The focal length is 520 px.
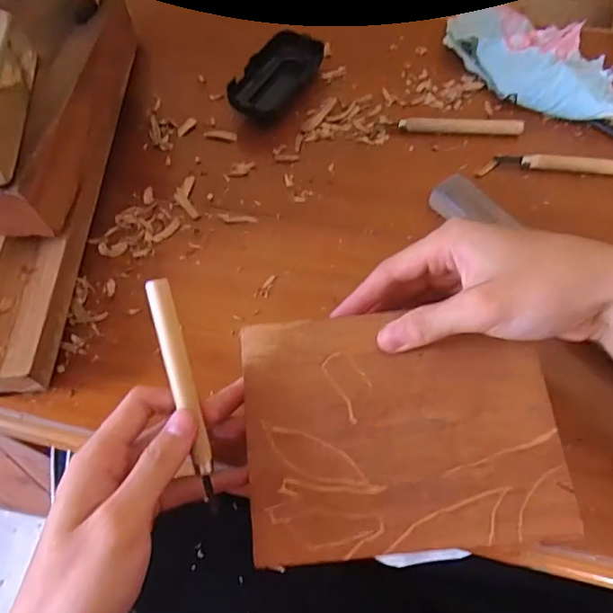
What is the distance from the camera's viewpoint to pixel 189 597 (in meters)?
0.357

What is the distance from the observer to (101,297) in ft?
1.266

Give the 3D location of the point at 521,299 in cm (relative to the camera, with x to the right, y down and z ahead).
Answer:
(10.6, -0.3, 25.5)

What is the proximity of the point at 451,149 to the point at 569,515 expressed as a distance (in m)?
0.296

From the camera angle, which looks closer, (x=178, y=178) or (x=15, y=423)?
(x=15, y=423)

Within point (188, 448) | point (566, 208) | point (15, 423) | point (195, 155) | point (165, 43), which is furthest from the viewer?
point (165, 43)

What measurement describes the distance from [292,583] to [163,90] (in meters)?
0.443

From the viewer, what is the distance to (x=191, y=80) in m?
0.500

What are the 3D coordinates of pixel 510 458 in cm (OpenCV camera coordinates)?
(11.1, 8.3, 28.1)

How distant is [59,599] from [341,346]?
0.594ft

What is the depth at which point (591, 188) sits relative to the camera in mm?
408

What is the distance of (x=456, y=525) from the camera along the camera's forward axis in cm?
27.2

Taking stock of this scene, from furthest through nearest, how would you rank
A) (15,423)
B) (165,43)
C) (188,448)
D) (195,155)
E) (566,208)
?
(165,43) > (195,155) > (566,208) > (15,423) > (188,448)

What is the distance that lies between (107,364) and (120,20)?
284mm

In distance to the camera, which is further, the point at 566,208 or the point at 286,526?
the point at 566,208

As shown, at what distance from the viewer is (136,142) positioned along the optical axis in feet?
1.503

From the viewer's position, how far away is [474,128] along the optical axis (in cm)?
44.5

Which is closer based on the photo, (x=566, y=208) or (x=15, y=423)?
(x=15, y=423)

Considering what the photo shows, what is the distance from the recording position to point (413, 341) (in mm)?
288

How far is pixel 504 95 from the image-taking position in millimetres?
456

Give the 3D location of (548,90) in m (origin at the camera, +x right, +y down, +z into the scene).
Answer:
(0.205, -0.183, 0.437)

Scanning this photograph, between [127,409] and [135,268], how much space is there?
0.514 ft

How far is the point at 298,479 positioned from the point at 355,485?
0.101 ft
